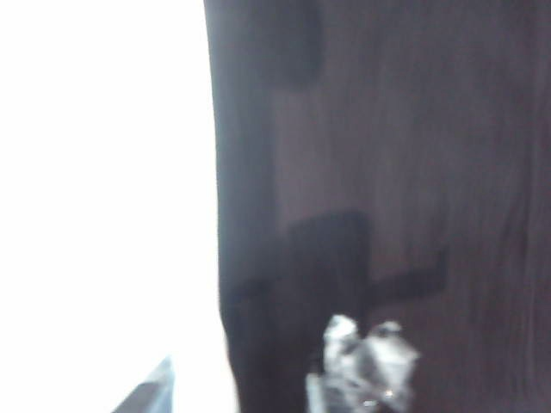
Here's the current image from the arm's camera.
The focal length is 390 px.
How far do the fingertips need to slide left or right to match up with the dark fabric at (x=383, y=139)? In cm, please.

4.4 cm to the right.

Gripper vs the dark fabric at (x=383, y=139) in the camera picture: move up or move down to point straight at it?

Up.

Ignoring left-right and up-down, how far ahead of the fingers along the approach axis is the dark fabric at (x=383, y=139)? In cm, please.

6.9 cm.

